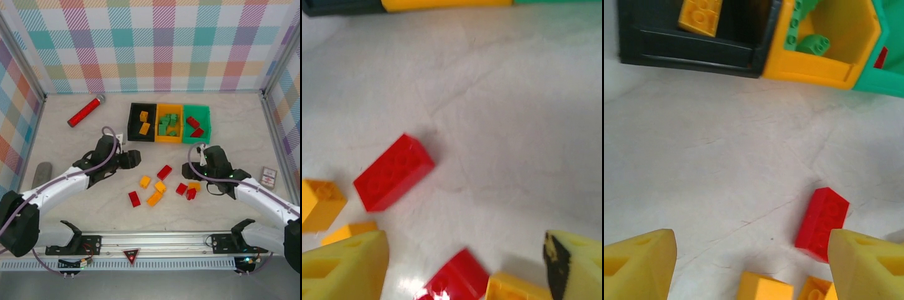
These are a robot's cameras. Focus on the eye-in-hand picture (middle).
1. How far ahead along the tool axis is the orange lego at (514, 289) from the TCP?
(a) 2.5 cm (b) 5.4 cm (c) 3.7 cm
a
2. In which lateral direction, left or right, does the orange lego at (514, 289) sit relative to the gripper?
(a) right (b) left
a
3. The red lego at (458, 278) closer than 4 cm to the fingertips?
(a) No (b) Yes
a
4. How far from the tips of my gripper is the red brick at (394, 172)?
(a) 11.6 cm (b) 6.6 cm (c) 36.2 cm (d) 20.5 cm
a
